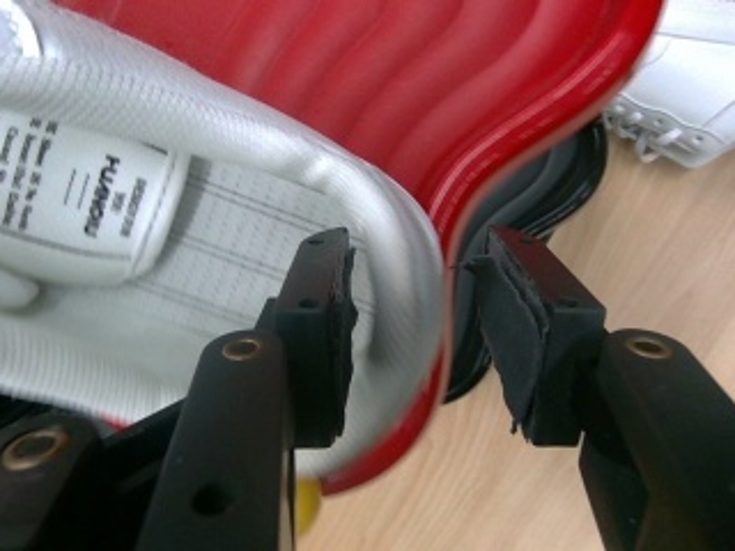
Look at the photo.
the spot at pixel column 320, row 102 z-depth - 19 centimetres.
distance from camera to the spot at pixel column 455, row 462 - 49 centimetres.
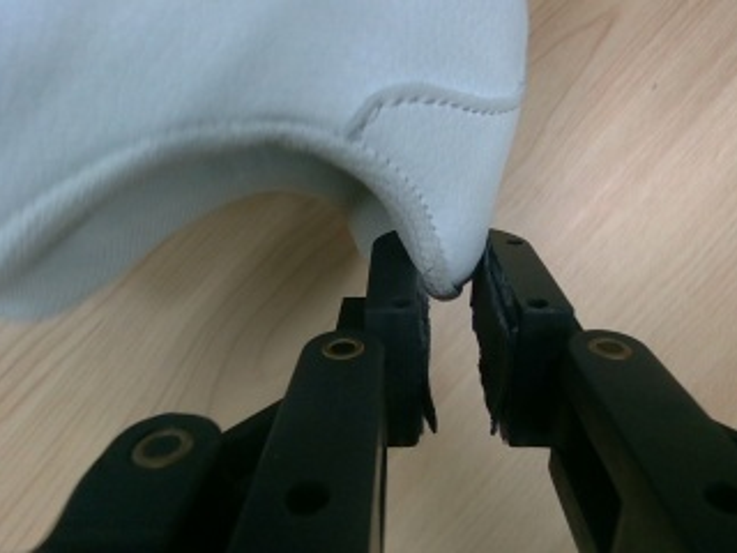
the spot at pixel column 231, row 337 z-depth - 15 centimetres.
distance from camera to the spot at pixel column 685, row 263 - 15 centimetres.
